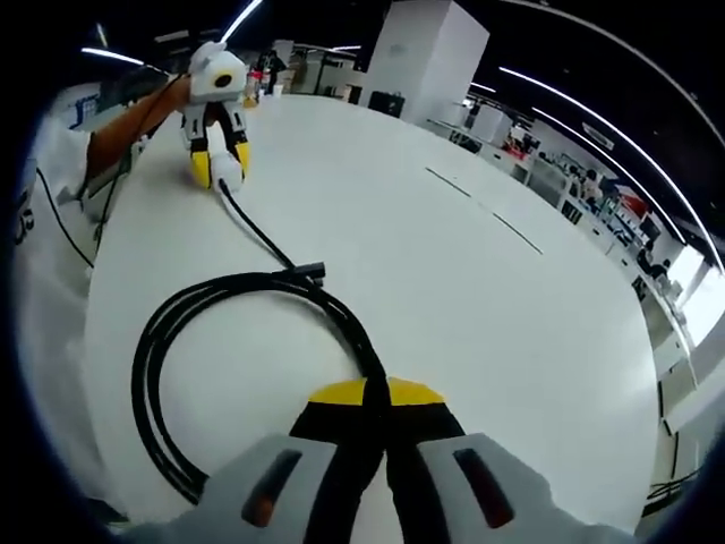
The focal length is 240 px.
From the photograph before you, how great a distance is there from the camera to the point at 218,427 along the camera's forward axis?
87 mm

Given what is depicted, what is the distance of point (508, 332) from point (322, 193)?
26.2 centimetres

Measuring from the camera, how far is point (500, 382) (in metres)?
0.152

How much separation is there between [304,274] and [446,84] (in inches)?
135.46

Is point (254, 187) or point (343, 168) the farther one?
point (343, 168)

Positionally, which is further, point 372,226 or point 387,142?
point 387,142

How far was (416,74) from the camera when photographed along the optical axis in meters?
2.106

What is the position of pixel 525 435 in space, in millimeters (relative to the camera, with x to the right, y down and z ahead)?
(111, 118, 120)

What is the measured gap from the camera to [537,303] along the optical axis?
237mm

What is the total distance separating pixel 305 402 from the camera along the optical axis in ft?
0.377

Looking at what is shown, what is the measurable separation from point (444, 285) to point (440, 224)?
0.115 m

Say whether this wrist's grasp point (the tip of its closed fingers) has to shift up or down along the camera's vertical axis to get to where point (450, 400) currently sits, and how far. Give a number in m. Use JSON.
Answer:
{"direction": "down", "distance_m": 0.026}

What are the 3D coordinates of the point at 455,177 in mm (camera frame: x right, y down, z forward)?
(189, -230, 501)

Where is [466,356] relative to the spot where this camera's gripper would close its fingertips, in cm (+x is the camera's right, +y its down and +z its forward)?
(5.7, 0.5, 3.6)

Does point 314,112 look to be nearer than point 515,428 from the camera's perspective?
No

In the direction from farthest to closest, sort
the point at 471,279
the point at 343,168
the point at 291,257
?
the point at 343,168, the point at 471,279, the point at 291,257

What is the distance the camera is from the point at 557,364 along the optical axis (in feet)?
0.577

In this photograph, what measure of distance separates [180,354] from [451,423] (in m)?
0.153

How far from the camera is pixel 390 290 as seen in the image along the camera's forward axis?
19.3 centimetres

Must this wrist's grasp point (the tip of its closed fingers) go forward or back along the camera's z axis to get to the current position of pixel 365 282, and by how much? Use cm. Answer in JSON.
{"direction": "forward", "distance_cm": 6.5}

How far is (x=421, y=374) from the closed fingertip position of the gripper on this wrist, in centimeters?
2.8

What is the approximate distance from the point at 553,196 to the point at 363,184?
1895 millimetres

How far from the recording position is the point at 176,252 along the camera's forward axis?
0.518 feet

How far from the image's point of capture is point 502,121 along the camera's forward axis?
70.52 inches

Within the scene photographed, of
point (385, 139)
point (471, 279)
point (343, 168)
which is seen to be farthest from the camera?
point (385, 139)

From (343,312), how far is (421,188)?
0.988ft

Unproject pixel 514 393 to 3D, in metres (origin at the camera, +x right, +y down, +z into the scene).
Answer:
(0.109, 0.092, 0.146)
